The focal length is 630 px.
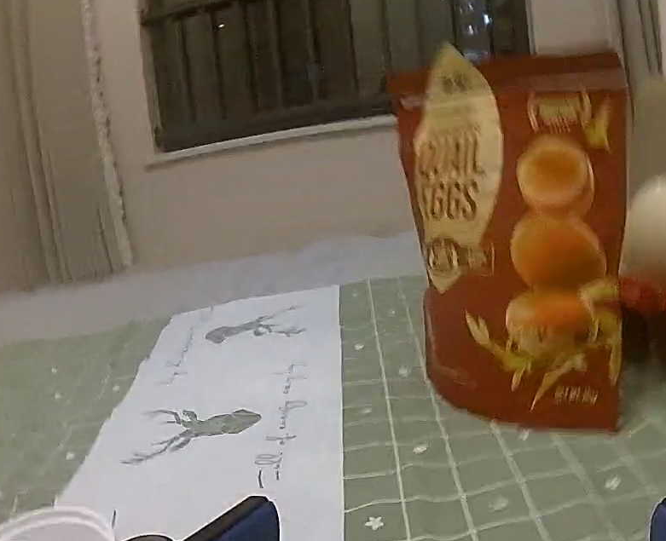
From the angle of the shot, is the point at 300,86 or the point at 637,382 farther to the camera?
the point at 300,86

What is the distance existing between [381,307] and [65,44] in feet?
6.18

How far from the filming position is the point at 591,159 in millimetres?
517

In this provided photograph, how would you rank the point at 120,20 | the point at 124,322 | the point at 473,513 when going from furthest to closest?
the point at 120,20, the point at 124,322, the point at 473,513

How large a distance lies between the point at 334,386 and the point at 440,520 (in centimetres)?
28.1

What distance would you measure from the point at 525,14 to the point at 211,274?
1.55m

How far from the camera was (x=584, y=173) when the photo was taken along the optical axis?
523mm

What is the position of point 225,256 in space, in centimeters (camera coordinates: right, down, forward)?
(-39.8, -5.9, 233.6)

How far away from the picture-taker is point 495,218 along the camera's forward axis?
58.6 cm

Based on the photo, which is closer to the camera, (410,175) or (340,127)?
(410,175)

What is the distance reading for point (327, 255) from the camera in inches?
51.40

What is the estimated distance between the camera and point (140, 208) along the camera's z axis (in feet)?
7.69

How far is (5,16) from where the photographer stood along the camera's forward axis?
2.15m

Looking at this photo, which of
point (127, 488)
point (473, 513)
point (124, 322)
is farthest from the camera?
point (124, 322)

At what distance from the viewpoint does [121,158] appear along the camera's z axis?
2.32 m

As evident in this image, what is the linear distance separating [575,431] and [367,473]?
19.7cm

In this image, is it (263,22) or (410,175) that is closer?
(410,175)

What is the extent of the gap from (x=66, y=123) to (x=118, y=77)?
0.26 metres

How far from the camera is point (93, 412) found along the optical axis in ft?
2.55

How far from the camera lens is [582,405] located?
0.54 m

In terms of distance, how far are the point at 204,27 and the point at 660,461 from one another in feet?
7.39

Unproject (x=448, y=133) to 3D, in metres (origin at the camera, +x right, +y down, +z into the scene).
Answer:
(0.112, -0.140, 0.626)

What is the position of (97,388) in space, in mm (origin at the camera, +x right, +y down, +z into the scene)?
(-339, 155, 852)
